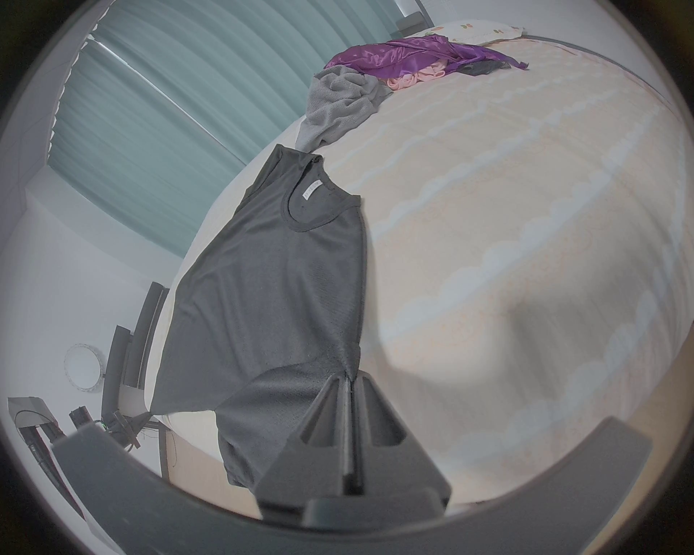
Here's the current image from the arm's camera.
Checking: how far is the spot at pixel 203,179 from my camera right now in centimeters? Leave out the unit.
133.1

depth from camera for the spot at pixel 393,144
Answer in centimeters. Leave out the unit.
18.9

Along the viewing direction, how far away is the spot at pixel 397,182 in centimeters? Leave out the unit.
15.8

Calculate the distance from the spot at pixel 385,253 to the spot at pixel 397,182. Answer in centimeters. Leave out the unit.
7.6

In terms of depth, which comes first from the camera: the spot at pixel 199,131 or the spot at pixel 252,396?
spot at pixel 252,396

